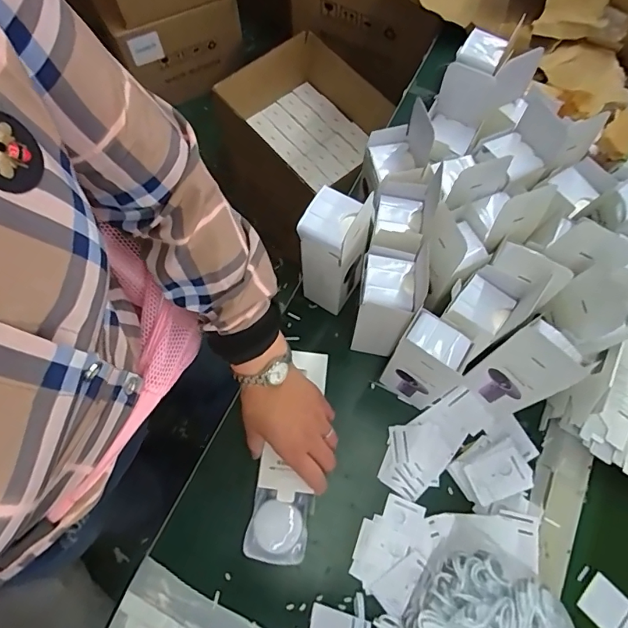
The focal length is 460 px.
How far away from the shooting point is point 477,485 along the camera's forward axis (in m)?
0.573

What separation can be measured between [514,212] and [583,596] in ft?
1.484

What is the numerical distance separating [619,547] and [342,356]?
40.2cm

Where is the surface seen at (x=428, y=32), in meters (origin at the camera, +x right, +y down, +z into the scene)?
(0.256, -0.628, 0.982)

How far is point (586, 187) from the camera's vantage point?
559 millimetres

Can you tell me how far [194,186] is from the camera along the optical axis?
33.7 cm

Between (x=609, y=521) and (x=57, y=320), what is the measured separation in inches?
26.06

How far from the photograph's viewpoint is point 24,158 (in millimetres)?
194

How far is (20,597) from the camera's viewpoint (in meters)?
0.979

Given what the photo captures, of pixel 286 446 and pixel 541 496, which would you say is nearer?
pixel 286 446

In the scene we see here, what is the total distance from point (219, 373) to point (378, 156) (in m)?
0.495

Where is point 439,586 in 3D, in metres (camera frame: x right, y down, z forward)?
(0.132, 0.286, 0.520)

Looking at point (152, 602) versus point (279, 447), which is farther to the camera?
point (152, 602)

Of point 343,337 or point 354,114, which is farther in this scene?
point 354,114

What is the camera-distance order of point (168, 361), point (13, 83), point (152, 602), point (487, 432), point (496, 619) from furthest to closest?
point (487, 432) > point (152, 602) > point (496, 619) > point (168, 361) > point (13, 83)

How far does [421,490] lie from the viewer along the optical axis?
0.597 meters

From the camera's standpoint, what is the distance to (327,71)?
1.217 meters

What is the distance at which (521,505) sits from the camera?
0.589 m

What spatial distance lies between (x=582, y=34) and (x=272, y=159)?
63.5 centimetres

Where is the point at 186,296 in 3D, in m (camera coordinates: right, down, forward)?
(-0.114, -0.017, 0.413)

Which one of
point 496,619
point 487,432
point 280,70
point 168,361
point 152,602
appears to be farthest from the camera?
point 280,70

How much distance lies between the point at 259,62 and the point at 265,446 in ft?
3.427

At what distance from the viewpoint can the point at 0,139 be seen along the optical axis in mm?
185
